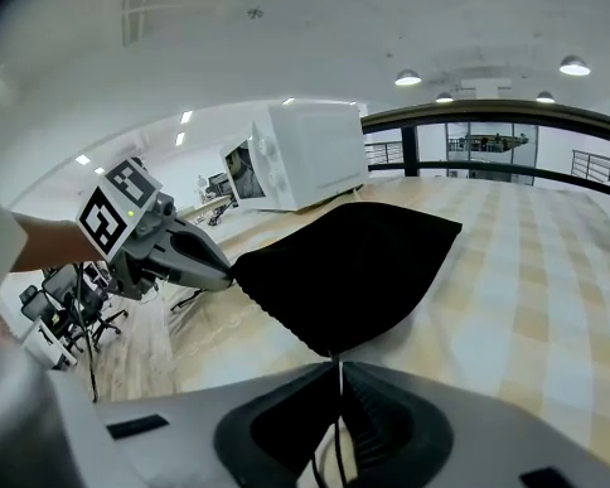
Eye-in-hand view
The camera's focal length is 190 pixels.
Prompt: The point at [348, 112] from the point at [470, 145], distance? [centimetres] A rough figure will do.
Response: 739 centimetres

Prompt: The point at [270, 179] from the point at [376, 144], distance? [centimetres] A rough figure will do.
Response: 572 centimetres

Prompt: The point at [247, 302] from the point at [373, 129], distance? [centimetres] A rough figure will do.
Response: 89 centimetres

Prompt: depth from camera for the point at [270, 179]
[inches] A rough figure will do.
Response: 18 inches

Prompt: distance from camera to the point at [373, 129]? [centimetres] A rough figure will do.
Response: 77 centimetres

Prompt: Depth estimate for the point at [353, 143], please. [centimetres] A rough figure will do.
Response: 52 centimetres

